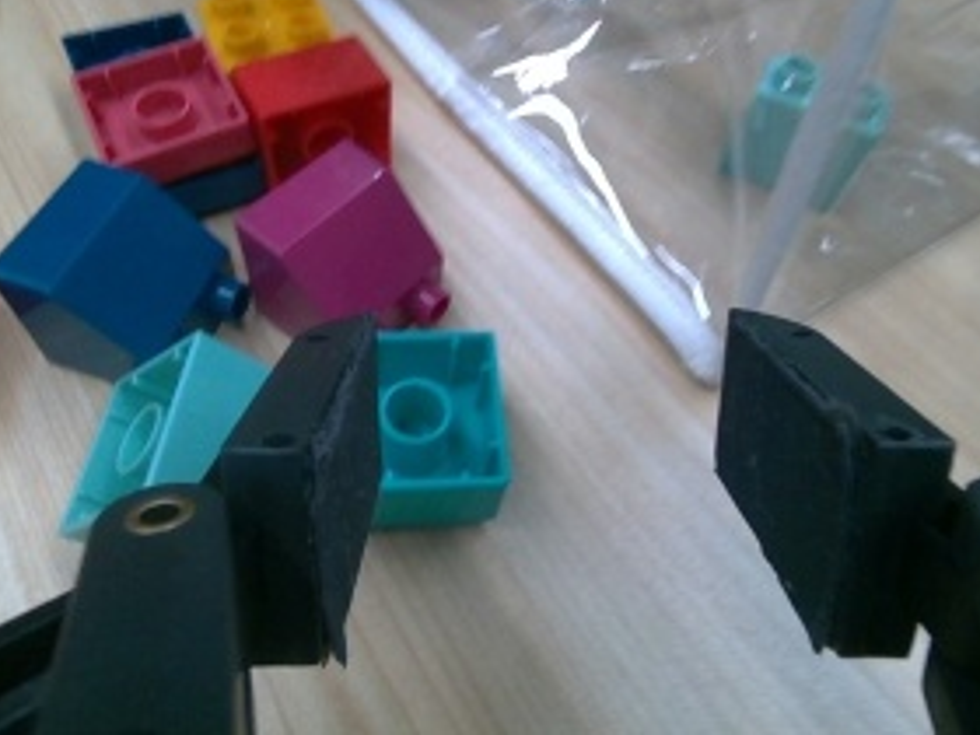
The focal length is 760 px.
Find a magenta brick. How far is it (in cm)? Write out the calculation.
Position in the image: (344, 257)
Edges: (259, 310), (414, 215)
Size in pixels = sqrt((414 - 259)^2 + (310 - 215)^2) = 182 px
True size: about 3.9 cm
Depth = focal length * true size / size in pixels = 760 * 3.9 / 182 = 16.3 cm
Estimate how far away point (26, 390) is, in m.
0.156
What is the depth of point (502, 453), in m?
0.133
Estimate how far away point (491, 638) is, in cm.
13.9
